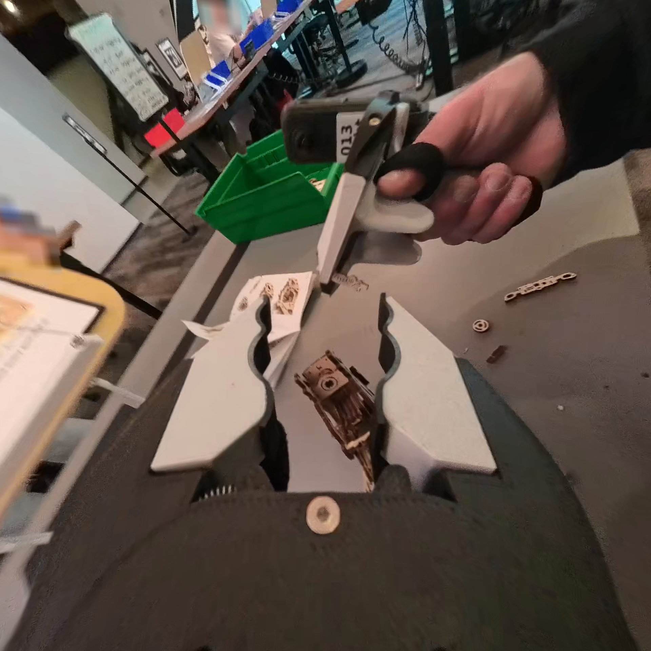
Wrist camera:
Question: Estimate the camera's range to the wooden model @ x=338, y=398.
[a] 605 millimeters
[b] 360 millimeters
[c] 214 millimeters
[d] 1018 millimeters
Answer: c

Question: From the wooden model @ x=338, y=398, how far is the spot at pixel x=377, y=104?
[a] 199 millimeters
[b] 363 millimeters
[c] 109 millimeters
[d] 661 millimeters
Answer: a

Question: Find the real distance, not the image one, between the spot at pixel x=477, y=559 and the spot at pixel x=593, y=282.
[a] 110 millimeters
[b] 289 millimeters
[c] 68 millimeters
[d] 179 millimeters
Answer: b

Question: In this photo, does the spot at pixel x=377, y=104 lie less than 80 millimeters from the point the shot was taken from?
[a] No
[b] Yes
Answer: a

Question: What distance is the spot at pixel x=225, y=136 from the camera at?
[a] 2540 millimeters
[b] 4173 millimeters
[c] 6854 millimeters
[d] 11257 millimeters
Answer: a

